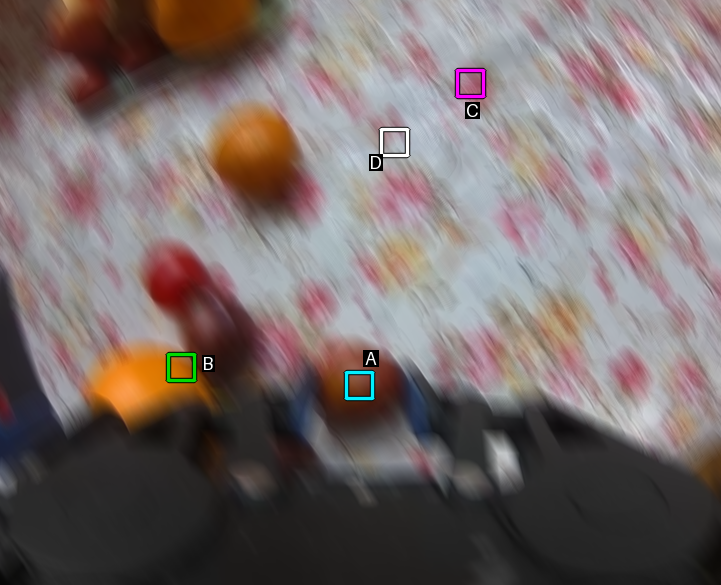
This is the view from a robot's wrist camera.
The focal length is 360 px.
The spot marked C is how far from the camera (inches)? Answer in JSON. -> {"value_in": 6.9}
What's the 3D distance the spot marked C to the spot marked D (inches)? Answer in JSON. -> {"value_in": 2.4}
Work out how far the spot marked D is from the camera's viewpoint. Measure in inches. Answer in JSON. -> {"value_in": 7.0}
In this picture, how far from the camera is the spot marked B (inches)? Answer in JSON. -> {"value_in": 5.9}
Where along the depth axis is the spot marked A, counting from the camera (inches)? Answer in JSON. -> {"value_in": 4.8}
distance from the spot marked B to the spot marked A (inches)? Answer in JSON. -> {"value_in": 3.4}
